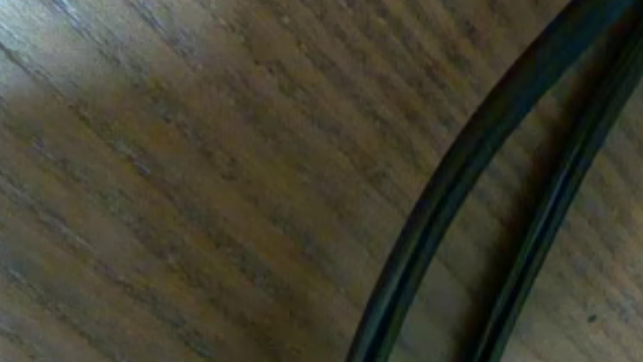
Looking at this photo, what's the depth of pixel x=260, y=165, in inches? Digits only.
3.4
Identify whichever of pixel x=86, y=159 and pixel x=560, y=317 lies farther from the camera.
pixel x=560, y=317
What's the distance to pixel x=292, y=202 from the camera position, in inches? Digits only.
3.5
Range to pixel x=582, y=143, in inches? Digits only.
3.7
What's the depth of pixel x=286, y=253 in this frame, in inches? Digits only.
3.6
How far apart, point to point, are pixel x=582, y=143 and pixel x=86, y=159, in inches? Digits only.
2.5
